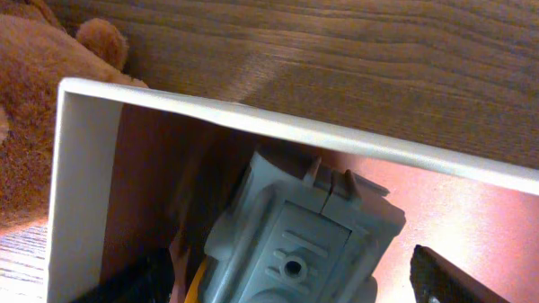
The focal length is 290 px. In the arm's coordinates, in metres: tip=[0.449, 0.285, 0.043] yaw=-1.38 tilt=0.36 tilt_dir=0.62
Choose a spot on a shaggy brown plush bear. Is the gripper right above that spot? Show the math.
Shaggy brown plush bear: at (45, 56)
Where the gripper would land: (284, 264)
Error right in the image ≈ -0.082 m
Error up in the image ≈ 0.069 m
Image right, in the arm's axes = (cos(yaw), sin(yaw)) = (cos(-1.38), sin(-1.38)) = (0.190, -0.982)
Image up, in the arm's axes = (-sin(yaw), cos(yaw)) = (0.982, 0.190)
Move = error right × image right + error up × image up = -0.082 × (0.190, -0.982) + 0.069 × (0.982, 0.190) = (0.052, 0.094) m
Target = tip + move = (0.449, 0.285) + (0.052, 0.094) = (0.501, 0.379) m
Length of the move = √(0.052² + 0.094²) = 0.107 m
Lined up (within 0.02 m)? 0.107 ≥ 0.02, so no
